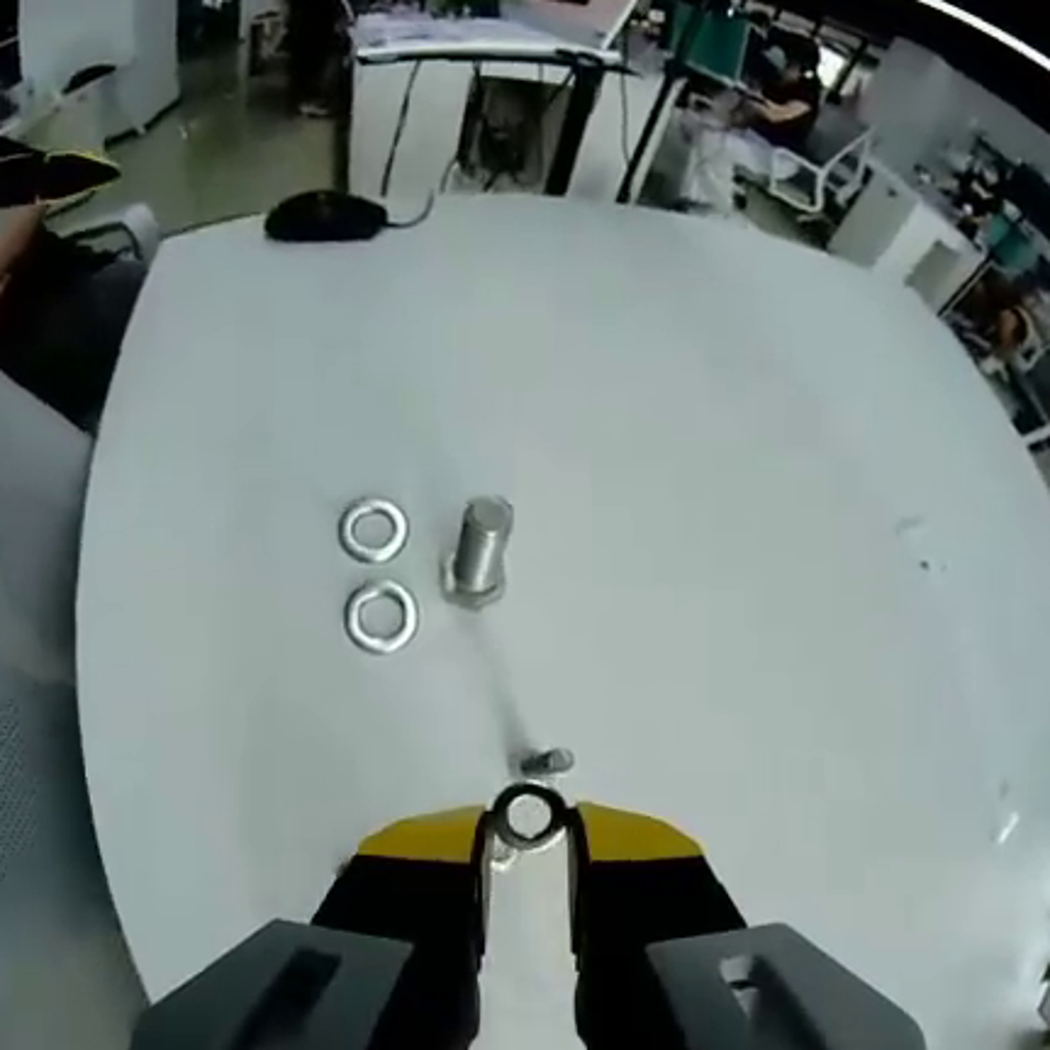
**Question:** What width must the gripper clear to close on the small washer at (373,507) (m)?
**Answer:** 0.036

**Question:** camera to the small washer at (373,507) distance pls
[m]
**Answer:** 0.263

